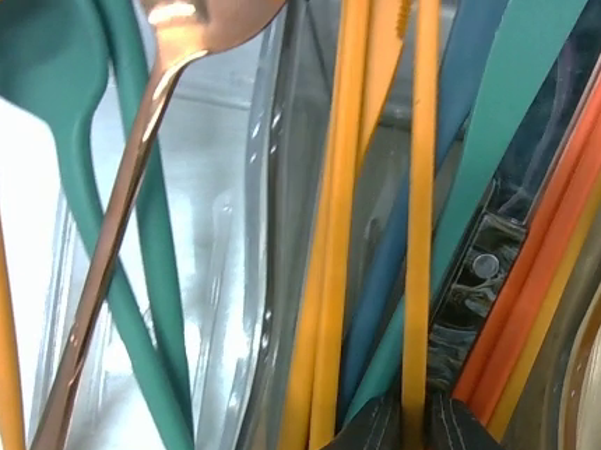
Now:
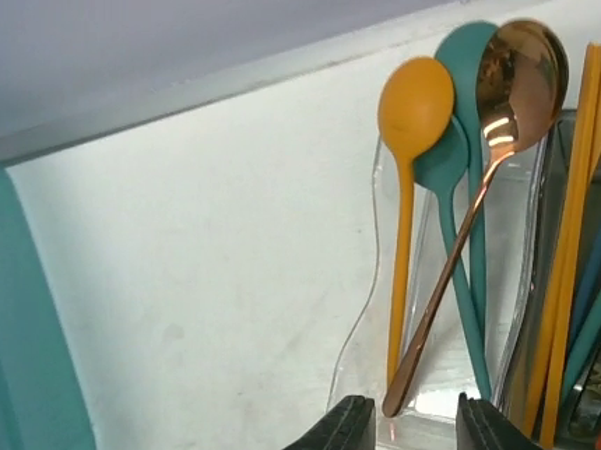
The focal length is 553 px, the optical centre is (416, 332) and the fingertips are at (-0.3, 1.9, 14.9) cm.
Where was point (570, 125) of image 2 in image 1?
[333, 6]
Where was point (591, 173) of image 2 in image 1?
[375, 109]
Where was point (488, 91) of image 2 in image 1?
out of view
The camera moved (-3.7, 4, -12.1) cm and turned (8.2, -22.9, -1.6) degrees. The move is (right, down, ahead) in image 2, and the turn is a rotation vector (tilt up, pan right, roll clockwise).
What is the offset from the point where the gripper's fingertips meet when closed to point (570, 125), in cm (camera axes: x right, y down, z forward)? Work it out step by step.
Same point in image 1: (333, 6)
Lens distortion: small
Corrected for the turn = (333, 6) rotated by (-8.2, 22.9, 1.6) degrees = (564, 101)
Parallax in y = 101 − 125 = -24 px
Pixels from centre = 101 − 332 = -231 px
Depth = (focal length × move down − pixels from centre × move ahead) ÷ parallax = (553 × 4 − (-231) × (-12.1)) ÷ (-24) = (2212 − 2795.1) ÷ (-24) = -583.1 ÷ (-24) = 24.3 cm
Right of the camera = (x − centre x) × depth ÷ focal length = (570 − 416) × 24.3 ÷ 553 = 6.8 cm
Down from the camera = (y − centre y) × depth ÷ focal length = (125 − 332) × 24.3 ÷ 553 = -9.1 cm
Offset = (right, down, depth) − fingertips = (6.8, -9.1, 24.3) − (-0.3, 1.9, 14.9) = (7.1, -11.0, 9.4) cm
Would the fingertips close on that exact spot? no
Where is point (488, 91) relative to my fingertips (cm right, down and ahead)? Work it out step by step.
Same point in image 1: out of view, so can't triangulate
Estimated depth ≈ 23.0 cm
Right of the camera = (x − centre x) × depth ÷ focal length = (488 − 416) × 23.0 ÷ 553 = 3.0 cm
Down from the camera = (y − centre y) × depth ÷ focal length = (91 − 332) × 23.0 ÷ 553 = -10.0 cm
Offset = (right, down, depth) − fingertips = (3.0, -10.0, 23.0) − (-0.3, 1.9, 14.9) = (3.3, -11.9, 8.1) cm
Would the fingertips close on that exact spot? no
